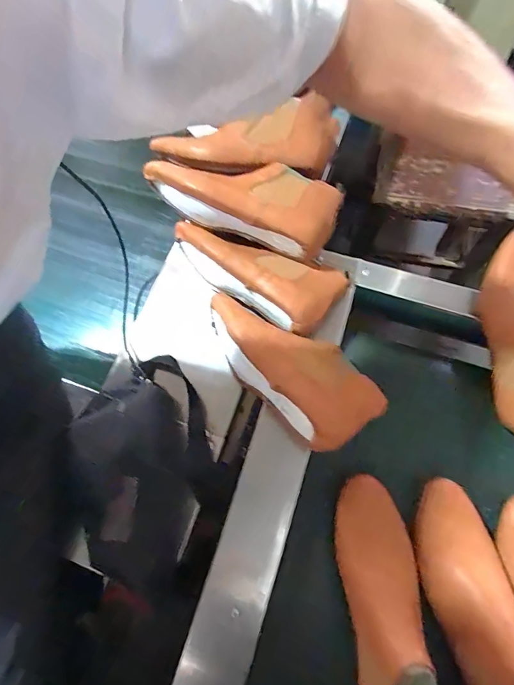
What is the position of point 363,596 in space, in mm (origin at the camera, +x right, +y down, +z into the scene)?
(125, 300, 499)

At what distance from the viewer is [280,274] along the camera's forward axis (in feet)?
1.96

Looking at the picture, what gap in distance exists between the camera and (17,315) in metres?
0.56

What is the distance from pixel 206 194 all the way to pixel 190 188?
0.03 m

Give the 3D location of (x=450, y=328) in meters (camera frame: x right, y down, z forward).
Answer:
(0.358, -0.027, 0.763)

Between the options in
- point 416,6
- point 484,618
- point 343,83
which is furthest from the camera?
point 484,618

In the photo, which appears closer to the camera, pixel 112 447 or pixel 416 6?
pixel 416 6

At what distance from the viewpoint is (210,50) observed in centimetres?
24.1

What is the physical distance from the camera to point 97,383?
0.66 m

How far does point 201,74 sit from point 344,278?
1.296 feet

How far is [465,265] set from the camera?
1.15m

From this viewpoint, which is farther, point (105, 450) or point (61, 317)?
point (61, 317)

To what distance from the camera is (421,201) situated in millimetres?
1012

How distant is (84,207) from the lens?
0.78 metres

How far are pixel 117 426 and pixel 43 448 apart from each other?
0.322 feet

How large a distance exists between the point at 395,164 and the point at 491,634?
94.8cm

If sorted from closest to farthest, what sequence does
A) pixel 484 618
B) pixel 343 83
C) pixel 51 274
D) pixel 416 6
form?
pixel 416 6, pixel 343 83, pixel 484 618, pixel 51 274

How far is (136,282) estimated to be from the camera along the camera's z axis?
2.421ft

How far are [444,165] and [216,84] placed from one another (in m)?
0.95

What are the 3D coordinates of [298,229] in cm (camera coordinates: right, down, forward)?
(5.6, -15.5, 55.4)

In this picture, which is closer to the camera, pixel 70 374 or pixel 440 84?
pixel 440 84

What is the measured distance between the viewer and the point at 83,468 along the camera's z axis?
0.57m

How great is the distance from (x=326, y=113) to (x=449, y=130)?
1.425 ft
